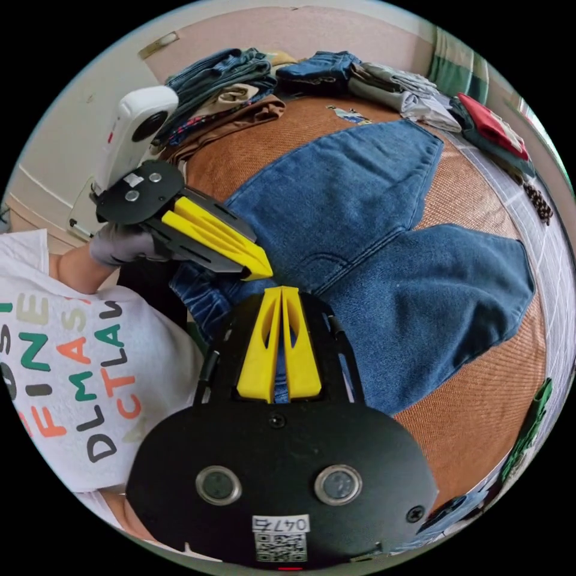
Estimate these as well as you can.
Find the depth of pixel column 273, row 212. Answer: Approx. 22.3 cm.
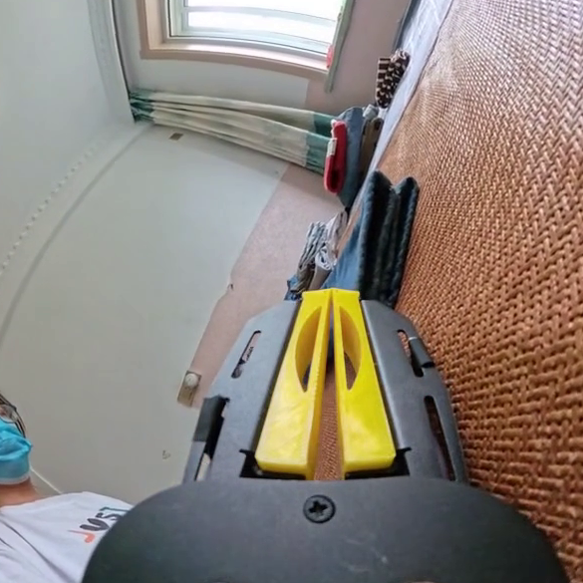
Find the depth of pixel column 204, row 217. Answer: Approx. 216.1 cm.
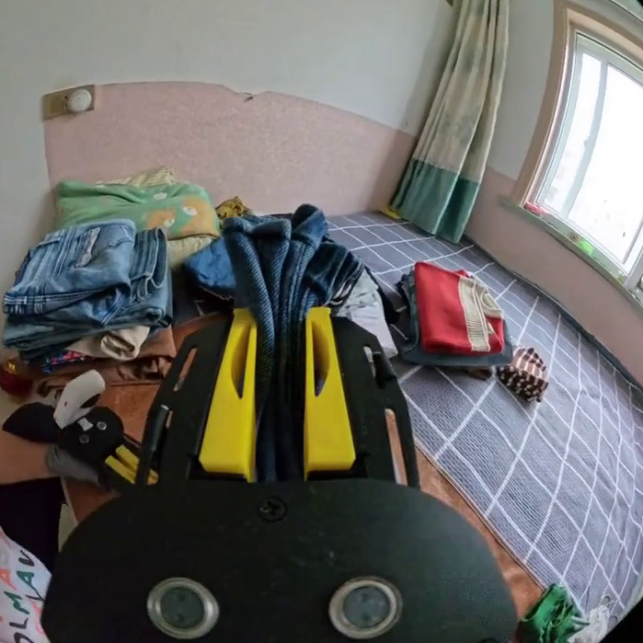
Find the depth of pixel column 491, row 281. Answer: Approx. 135.9 cm.
